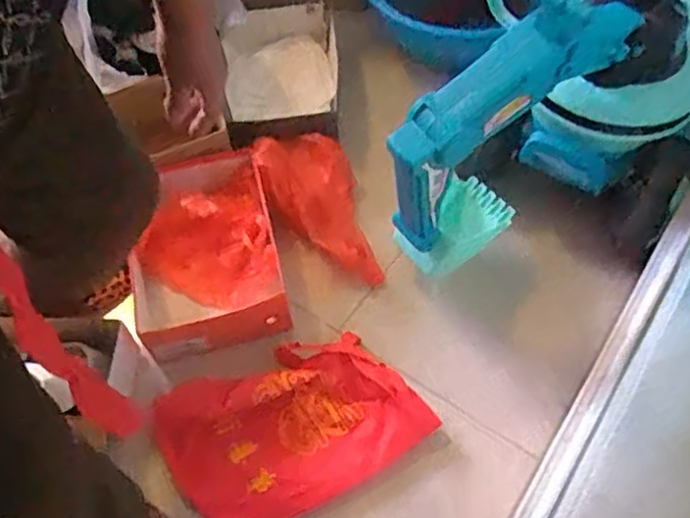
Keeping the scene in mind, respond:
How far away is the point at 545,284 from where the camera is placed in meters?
1.09

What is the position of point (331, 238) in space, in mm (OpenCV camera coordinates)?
(-21, -32, 1086)

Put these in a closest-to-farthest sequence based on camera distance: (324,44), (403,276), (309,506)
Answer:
(309,506) < (403,276) < (324,44)

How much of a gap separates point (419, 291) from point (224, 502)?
442mm

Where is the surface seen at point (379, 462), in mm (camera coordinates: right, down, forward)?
(47, 278, 944)

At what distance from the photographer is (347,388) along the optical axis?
3.223ft

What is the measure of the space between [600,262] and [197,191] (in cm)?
63.2

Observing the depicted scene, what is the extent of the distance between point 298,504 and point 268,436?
0.10 m

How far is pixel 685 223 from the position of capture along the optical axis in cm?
94.9

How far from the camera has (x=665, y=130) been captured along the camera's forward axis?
958 millimetres

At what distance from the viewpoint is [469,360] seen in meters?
1.05

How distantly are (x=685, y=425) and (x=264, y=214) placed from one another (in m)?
0.77

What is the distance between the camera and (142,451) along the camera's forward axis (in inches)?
36.97

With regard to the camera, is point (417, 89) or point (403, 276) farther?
point (417, 89)

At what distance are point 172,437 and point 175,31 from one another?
585mm

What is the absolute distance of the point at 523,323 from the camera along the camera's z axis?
3.506 feet

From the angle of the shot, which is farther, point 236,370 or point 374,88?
point 374,88

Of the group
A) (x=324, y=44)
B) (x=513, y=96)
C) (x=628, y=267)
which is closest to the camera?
(x=513, y=96)

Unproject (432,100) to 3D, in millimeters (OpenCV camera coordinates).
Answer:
(104, -189, 827)

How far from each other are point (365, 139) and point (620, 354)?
0.69 m

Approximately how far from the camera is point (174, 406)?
976 millimetres

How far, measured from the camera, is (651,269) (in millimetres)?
966

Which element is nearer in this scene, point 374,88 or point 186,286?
point 186,286
